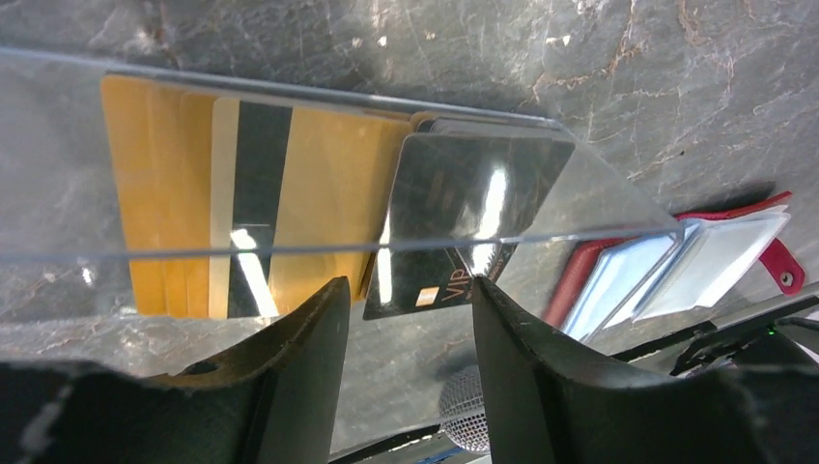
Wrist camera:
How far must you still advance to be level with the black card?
It's 3 cm.
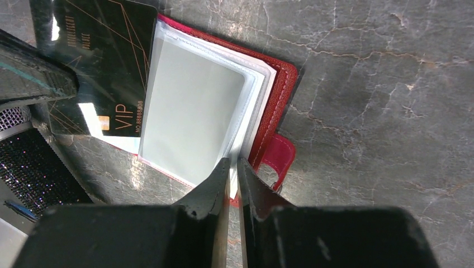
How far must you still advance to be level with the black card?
It's 4 cm.
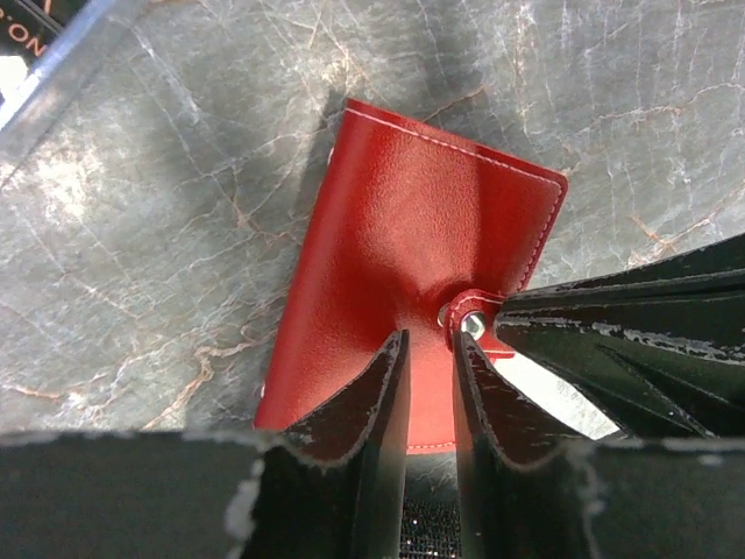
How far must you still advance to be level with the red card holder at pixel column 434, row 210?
It's 3 cm.
